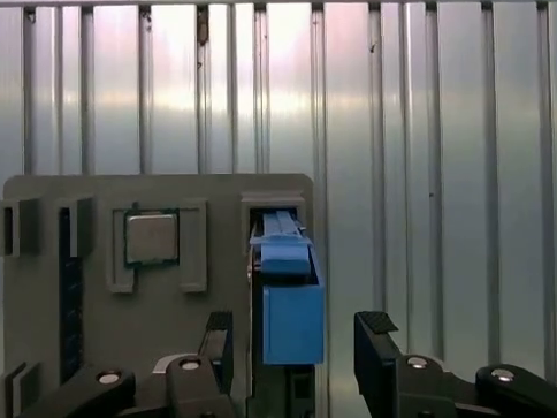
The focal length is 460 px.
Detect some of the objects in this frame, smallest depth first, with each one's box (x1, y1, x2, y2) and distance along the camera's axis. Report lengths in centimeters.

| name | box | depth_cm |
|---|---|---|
| blue plastic block | [262, 284, 325, 365] | 15.4 |
| square metal chip | [125, 213, 178, 265] | 29.5 |

